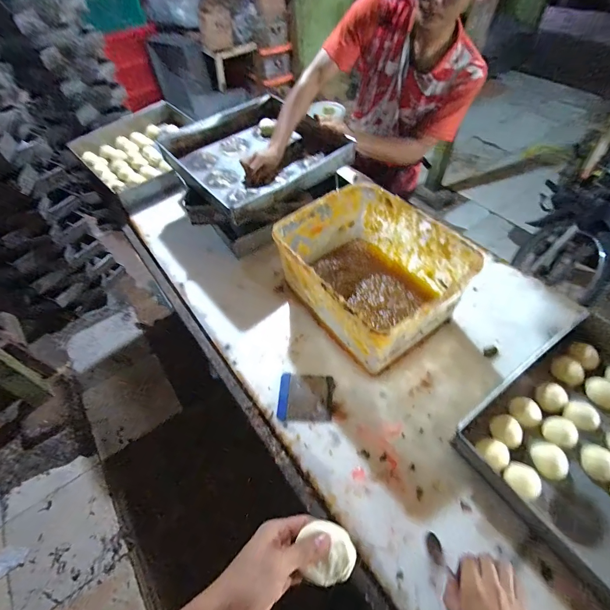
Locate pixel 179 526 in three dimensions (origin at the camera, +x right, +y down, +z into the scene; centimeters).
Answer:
(-51.2, 90.6, 137.8)

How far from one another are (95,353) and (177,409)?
23.53 inches

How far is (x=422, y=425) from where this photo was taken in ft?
2.12

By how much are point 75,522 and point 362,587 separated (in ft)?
4.59

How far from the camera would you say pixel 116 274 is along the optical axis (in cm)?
211.0

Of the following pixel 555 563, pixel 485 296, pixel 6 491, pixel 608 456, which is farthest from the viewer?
pixel 6 491

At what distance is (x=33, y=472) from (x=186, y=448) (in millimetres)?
681

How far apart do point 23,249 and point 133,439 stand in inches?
41.48

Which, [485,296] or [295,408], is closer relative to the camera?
[295,408]

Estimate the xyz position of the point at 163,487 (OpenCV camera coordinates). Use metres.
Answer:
(-0.614, 0.791, 1.462)

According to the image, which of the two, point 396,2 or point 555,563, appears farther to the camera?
point 396,2

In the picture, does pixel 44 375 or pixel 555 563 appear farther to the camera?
pixel 44 375

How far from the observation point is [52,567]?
1290mm

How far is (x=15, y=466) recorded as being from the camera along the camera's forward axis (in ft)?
5.03

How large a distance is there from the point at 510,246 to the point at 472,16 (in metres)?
1.29

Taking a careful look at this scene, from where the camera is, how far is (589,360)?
0.67 meters

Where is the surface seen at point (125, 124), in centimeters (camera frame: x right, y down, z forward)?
(-67.7, -68.2, 127.3)

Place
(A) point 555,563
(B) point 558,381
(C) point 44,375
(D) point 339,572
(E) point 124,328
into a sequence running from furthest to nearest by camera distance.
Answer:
1. (E) point 124,328
2. (C) point 44,375
3. (B) point 558,381
4. (A) point 555,563
5. (D) point 339,572

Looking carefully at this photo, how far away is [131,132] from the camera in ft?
4.25

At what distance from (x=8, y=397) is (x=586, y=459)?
218.6 cm

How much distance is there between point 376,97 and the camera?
1.03 metres

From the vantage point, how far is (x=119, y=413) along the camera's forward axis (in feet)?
5.40

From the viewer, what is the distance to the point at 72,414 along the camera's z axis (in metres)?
1.66
